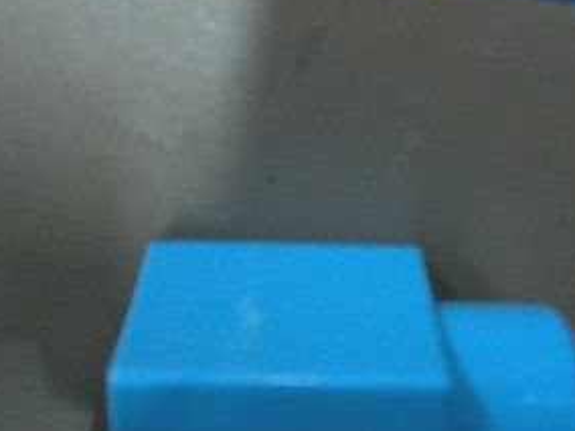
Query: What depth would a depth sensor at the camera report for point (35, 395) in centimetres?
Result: 14.4 centimeters or so.
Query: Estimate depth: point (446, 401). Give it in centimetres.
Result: 10.5 centimeters from the camera.
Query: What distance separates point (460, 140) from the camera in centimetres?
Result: Maybe 12.3 centimeters.
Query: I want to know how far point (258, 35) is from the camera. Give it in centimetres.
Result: The camera is 11.7 centimeters from point (258, 35).
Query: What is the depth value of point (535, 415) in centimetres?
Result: Its depth is about 11.1 centimeters.
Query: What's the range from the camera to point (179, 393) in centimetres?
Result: 10.4 centimeters from the camera.
